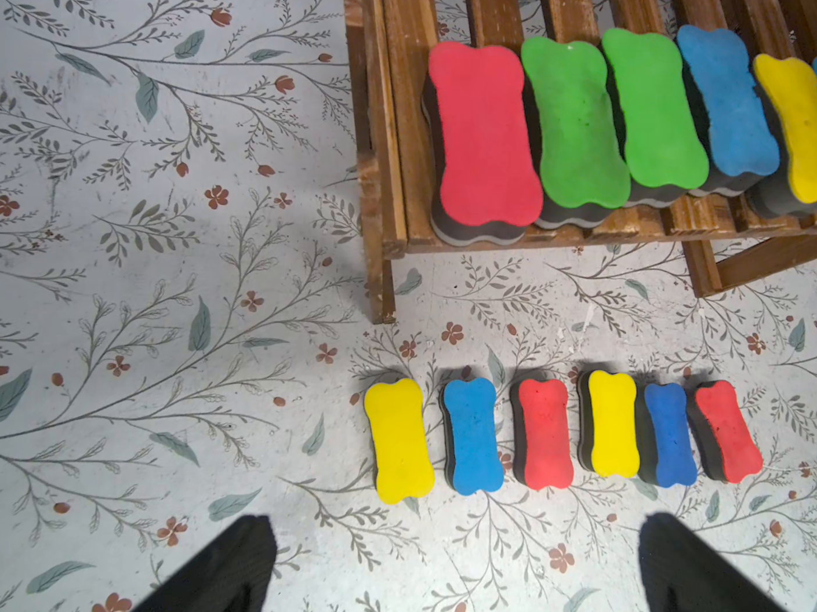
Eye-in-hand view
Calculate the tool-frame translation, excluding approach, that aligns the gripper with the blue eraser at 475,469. 1.7 cm right, then 11.7 cm down
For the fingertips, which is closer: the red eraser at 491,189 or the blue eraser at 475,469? the red eraser
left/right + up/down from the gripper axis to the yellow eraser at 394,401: 3.7 cm left, then 7.9 cm down
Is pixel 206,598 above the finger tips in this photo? no
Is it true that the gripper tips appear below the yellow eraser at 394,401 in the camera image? yes
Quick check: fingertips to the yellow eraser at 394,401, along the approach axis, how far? 14.5 cm
